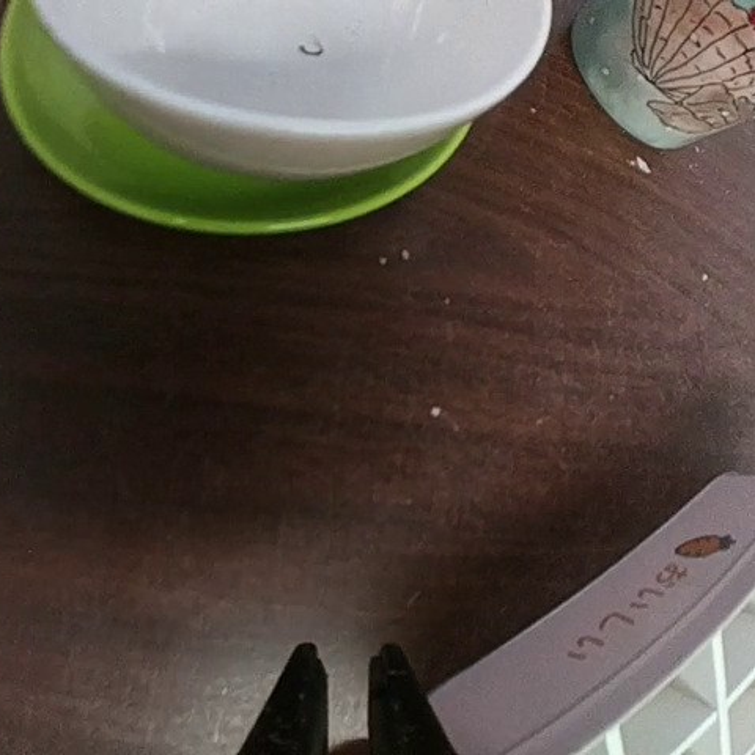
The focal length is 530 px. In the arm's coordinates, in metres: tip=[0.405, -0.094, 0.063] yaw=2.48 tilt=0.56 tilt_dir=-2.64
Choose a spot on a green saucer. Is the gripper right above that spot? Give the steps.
Green saucer: pixel (65, 125)
Going straight down, the gripper lands at: (303, 593)
Offset right in the picture ≈ -0.071 m
Offset up in the picture ≈ 0.125 m
Picture right, in the arm's axes = (cos(yaw), sin(yaw)) = (cos(2.48), sin(2.48)) = (-0.789, 0.614)
Picture up, in the arm's axes = (-sin(yaw), cos(yaw)) = (-0.614, -0.789)
Move = offset right · picture right + offset up · picture up = -0.071 · (-0.789, 0.614) + 0.125 · (-0.614, -0.789) = (-0.021, -0.142) m
Goal = tip + move = (0.405, -0.094) + (-0.021, -0.142) = (0.384, -0.236) m
Length of the move = √((-0.021)² + (-0.142)²) = 0.144 m
Lined up (within 0.02 m)? 0.144 ≥ 0.02, so no
